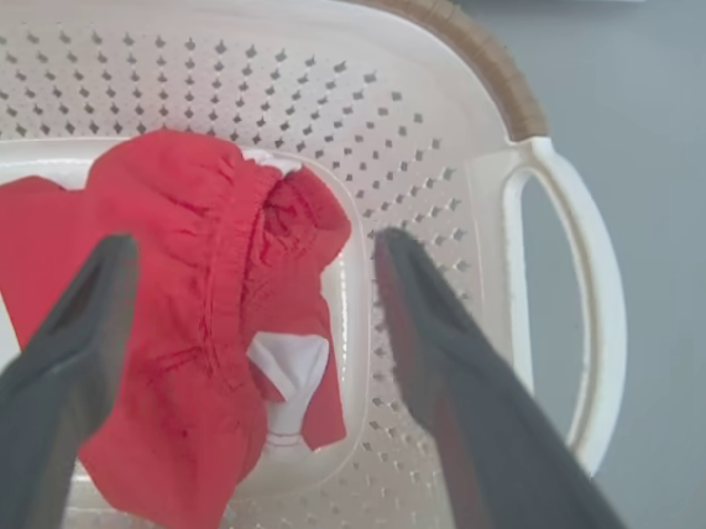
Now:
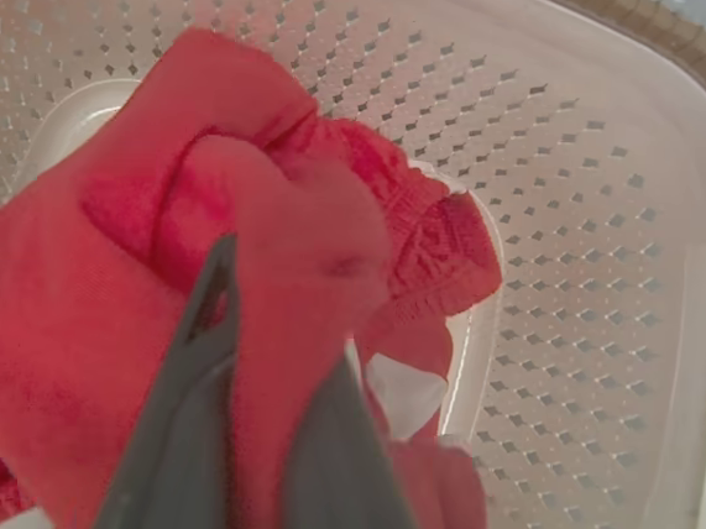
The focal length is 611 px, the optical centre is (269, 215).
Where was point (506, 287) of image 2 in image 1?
[366, 238]
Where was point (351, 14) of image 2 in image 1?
[127, 40]
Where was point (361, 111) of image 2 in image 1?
[190, 117]
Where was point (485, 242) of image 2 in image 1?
[333, 205]
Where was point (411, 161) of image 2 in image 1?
[247, 152]
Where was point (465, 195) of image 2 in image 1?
[303, 170]
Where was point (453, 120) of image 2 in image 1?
[266, 105]
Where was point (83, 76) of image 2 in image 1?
out of view
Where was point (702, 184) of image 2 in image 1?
[459, 107]
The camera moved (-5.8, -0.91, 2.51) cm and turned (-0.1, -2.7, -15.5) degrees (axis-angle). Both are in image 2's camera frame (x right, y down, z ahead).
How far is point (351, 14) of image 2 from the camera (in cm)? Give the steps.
Same point in image 1: (127, 40)
Lens distortion: small
Corrected for the turn = (127, 40) rotated by (0.1, 2.7, 15.5) degrees = (208, 13)
Shift in x = 208 − 351 = -143 px
Pixels from centre = 208 − 269 = -61 px
Depth = (focal length × move right − pixels from centre × move ahead) / shift = (611 × (-5.8) − (-61) × 2.51) / (-143) = (-3543.8 − (-153.11)) / (-143) = -3390.69 / (-143) = 23.7 cm
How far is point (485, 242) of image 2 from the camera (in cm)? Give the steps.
Same point in image 1: (333, 205)
Lens distortion: small
Corrected for the turn = (333, 205) rotated by (0.1, 2.7, 15.5) degrees = (362, 225)
Shift in x = 362 − 485 = -123 px
Pixels from centre = 362 − 269 = 93 px
Depth = (focal length × move right − pixels from centre × move ahead) / shift = (611 × (-5.8) − 93 × 2.51) / (-123) = (-3543.8 − 233.43) / (-123) = -3777.23 / (-123) = 30.7 cm
